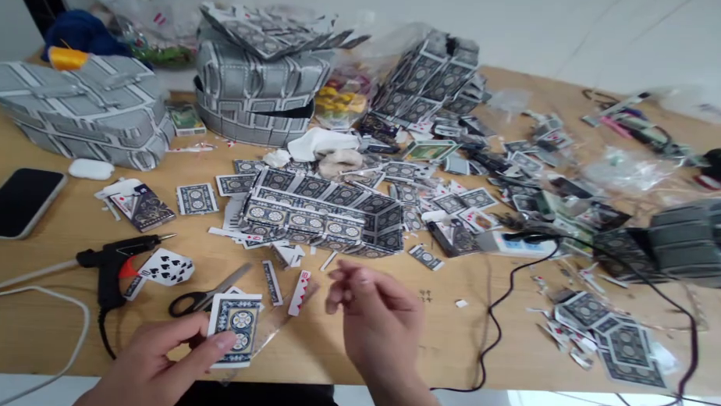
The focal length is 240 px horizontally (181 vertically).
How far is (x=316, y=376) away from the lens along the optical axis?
0.278 metres

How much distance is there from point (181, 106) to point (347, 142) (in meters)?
0.351

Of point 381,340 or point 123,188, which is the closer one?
point 381,340

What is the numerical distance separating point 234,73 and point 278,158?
173 mm

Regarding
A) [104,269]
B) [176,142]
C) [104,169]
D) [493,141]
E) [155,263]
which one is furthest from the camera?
[493,141]

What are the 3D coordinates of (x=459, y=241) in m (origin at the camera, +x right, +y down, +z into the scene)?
(0.165, 0.098, 0.537)

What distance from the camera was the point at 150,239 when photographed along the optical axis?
0.252m

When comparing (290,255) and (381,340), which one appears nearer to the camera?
(381,340)

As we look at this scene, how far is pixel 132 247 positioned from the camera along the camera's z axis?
9.18 inches

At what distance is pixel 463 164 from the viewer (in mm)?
721

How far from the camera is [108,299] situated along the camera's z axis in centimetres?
19.1

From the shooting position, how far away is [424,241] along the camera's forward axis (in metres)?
0.523

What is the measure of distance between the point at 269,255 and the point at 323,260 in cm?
8.8

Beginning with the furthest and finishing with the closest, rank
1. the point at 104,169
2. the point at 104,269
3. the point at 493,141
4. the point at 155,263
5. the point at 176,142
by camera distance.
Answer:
the point at 493,141 > the point at 176,142 > the point at 104,169 > the point at 155,263 > the point at 104,269

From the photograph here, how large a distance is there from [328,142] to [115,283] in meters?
0.483

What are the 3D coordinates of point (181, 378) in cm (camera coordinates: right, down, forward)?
(-12.4, 17.4, 12.8)

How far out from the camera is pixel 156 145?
0.325m

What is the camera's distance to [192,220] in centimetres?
32.1

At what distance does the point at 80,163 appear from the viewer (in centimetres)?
27.4

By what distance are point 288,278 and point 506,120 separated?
2.911 ft

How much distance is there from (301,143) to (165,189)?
285 millimetres

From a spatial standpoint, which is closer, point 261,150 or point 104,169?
point 104,169

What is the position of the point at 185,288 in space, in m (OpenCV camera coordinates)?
(-0.223, 0.150, 0.254)
